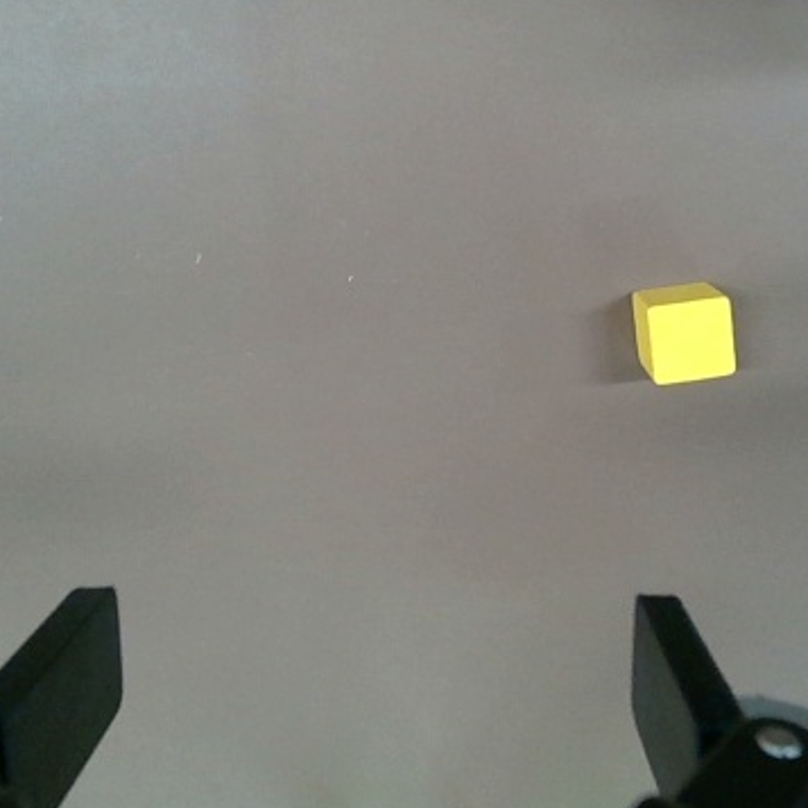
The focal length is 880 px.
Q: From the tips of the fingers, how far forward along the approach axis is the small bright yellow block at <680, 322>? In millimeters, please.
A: It's 360 millimeters.
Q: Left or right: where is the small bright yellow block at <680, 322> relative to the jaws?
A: It's right for the small bright yellow block at <680, 322>.
